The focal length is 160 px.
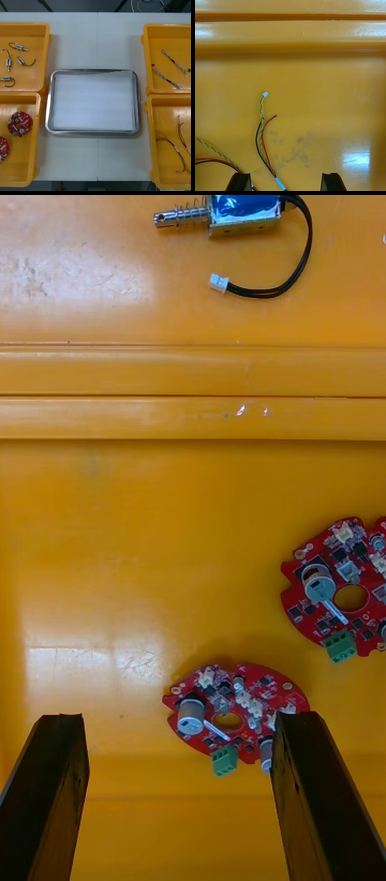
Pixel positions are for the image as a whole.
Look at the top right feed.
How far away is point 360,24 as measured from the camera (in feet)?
0.371

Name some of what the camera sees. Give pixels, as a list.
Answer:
- cable [279, 182]

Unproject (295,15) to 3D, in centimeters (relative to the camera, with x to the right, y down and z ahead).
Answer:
(0.3, -5.5, 10.9)

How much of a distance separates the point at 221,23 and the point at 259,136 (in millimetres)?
137

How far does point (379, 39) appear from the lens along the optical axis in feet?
0.381

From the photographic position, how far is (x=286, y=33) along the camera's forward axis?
111 millimetres

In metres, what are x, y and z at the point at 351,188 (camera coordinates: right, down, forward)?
(0.091, 0.140, 0.230)

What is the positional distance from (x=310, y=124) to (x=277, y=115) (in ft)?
0.145

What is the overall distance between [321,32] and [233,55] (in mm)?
105

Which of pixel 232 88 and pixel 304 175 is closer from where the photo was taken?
pixel 232 88

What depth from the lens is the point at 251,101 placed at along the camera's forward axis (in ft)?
0.615

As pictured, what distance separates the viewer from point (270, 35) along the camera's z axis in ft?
0.364

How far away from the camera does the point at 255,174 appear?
0.212 meters

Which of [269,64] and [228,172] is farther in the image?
[228,172]

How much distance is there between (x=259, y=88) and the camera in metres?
0.184

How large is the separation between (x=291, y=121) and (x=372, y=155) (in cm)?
12.7

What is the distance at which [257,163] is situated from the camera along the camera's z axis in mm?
208

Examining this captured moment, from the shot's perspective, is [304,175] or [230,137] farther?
[304,175]
